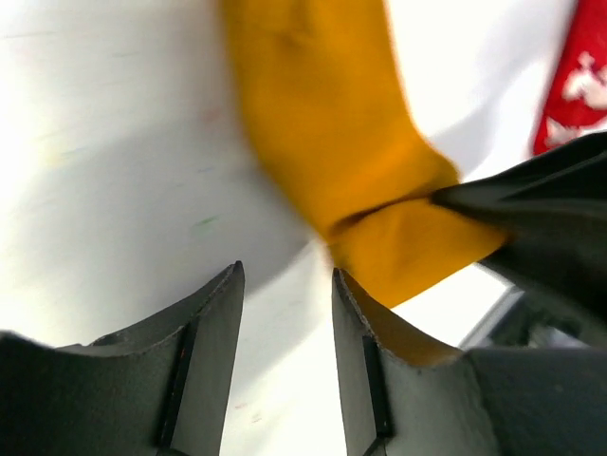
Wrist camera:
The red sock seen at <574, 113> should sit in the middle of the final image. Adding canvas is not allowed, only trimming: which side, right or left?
left
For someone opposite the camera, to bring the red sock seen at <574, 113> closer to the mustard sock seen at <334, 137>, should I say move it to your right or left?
right
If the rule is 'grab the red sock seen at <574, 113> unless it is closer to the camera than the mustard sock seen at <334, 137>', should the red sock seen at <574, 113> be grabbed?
yes
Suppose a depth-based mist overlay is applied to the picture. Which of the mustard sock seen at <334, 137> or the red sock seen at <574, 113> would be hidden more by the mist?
the red sock
